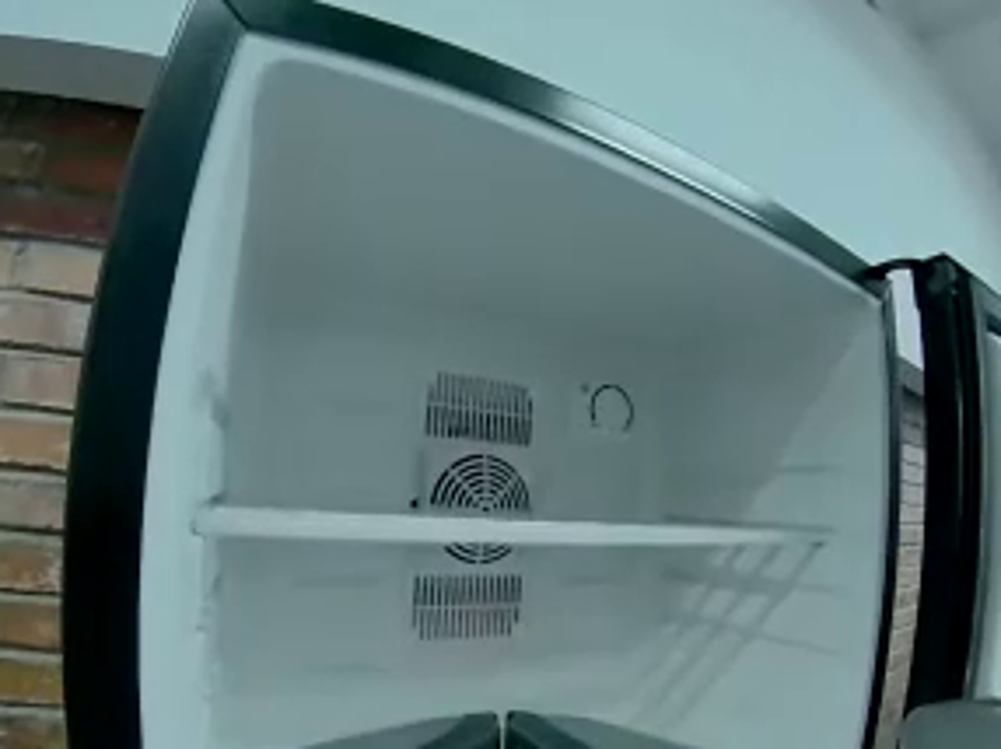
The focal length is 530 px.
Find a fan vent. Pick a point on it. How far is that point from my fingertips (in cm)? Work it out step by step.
Where the fingertips would meet: pixel (528, 690), depth ≈ 11.0 cm
Fan vent: pixel (481, 411), depth ≈ 41.1 cm
Ahead = object depth − fingertip depth = 41.1 − 11.0 = 30.1 cm
Right of the fingertips ≈ -1.7 cm
Down from the fingertips ≈ -8.2 cm
Straight-line distance = √(ahead² + right² + down²) = √(30.1² + (-1.7)² + (-8.2)²) = 31.2 cm
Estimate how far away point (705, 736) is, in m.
0.391
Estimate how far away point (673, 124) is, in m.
0.693
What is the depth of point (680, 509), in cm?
44.9
